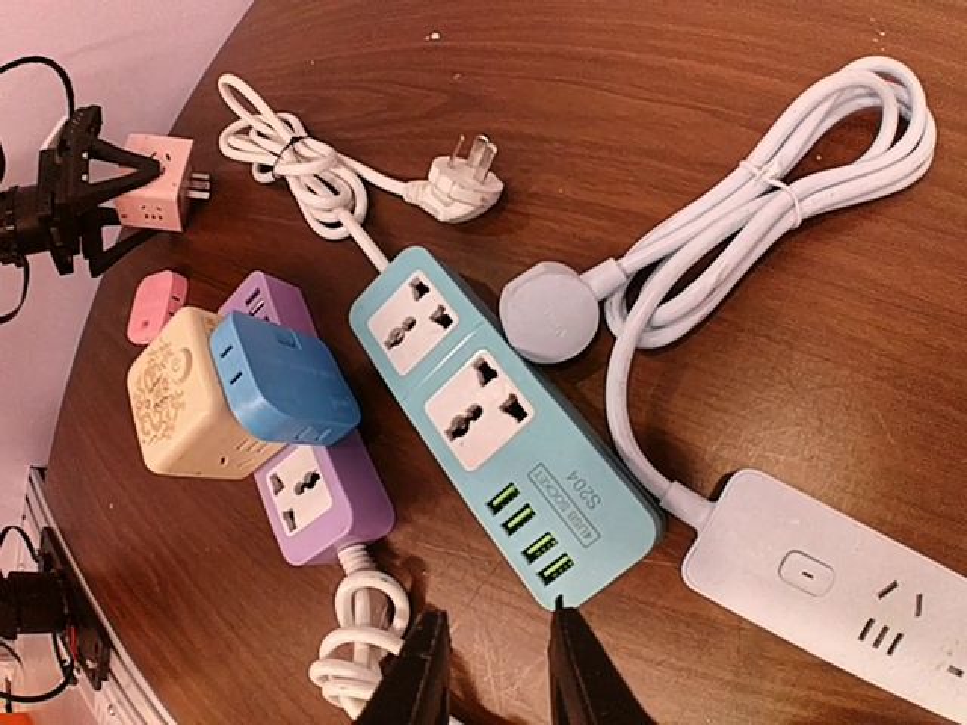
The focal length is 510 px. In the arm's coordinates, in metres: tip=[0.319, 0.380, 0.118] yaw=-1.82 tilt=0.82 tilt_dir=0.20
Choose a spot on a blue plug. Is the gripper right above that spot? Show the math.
Blue plug: pixel (283, 384)
Going straight down, the gripper lands at: (593, 584)
Gap right in the picture ~ -0.104 m
Gap up in the picture ~ 0.073 m
Picture right, in the arm's axes = (cos(yaw), sin(yaw)) = (cos(-1.82), sin(-1.82)) = (-0.247, -0.969)
Picture up, in the arm's axes = (-sin(yaw), cos(yaw)) = (0.969, -0.247)
Move = gap right * picture right + gap up * picture up = -0.104 * (-0.247, -0.969) + 0.073 * (0.969, -0.247) = (0.096, 0.083) m
Goal = tip + move = (0.319, 0.380) + (0.096, 0.083) = (0.415, 0.463) m
Distance to move = sqrt(0.096**2 + 0.083**2) = 0.127 m
Lined up (within 0.02 m)? 0.127 >= 0.02, so no
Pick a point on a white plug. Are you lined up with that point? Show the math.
White plug: pixel (461, 188)
Going straight down, the gripper lands at: (593, 584)
Gap right in the picture ~ -0.045 m
Gap up in the picture ~ 0.161 m
Picture right, in the arm's axes = (cos(yaw), sin(yaw)) = (cos(-1.82), sin(-1.82)) = (-0.247, -0.969)
Picture up, in the arm's axes = (-sin(yaw), cos(yaw)) = (0.969, -0.247)
Move = gap right * picture right + gap up * picture up = -0.045 * (-0.247, -0.969) + 0.161 * (0.969, -0.247) = (0.167, 0.004) m
Goal = tip + move = (0.319, 0.380) + (0.167, 0.004) = (0.486, 0.384) m
Distance to move = sqrt(0.167**2 + 0.004**2) = 0.167 m
Lined up (within 0.02 m)? 0.167 >= 0.02, so no
